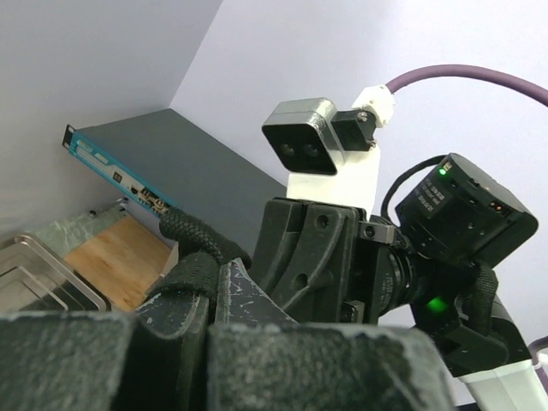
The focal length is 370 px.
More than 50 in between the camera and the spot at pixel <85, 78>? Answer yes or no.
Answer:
no
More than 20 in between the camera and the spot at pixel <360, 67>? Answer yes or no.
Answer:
yes
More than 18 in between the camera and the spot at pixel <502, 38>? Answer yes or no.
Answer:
yes
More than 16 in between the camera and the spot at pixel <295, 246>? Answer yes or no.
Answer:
no
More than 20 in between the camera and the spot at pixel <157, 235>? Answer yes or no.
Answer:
yes
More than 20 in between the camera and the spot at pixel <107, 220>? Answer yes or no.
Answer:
yes
